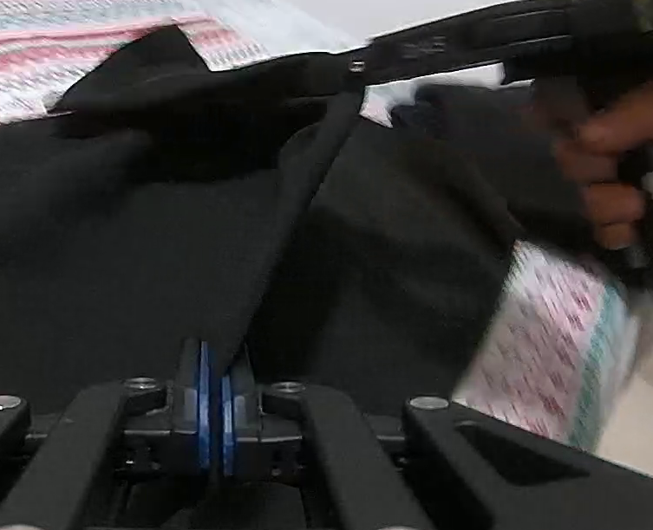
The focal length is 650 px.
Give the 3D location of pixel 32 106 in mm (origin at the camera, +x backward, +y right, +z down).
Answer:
(-340, -168, -91)

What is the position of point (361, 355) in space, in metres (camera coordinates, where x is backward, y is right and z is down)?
(-0.274, 0.015, 0.038)

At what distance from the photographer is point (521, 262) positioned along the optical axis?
1.359 ft

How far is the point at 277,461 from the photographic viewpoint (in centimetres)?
10.5

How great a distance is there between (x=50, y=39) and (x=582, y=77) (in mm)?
384

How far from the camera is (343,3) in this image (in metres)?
1.382

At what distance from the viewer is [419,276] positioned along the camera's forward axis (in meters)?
0.341

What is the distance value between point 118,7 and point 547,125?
17.91 inches

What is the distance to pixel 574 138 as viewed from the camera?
0.251m

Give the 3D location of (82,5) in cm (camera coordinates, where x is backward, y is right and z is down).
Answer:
(-53.3, -21.9, -23.9)

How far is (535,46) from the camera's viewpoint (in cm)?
22.3

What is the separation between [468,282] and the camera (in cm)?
36.0

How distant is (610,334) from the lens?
40.4cm

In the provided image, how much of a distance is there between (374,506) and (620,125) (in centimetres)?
21.3

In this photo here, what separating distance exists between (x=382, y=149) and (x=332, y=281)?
0.579 feet

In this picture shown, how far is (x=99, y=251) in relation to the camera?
0.823 ft
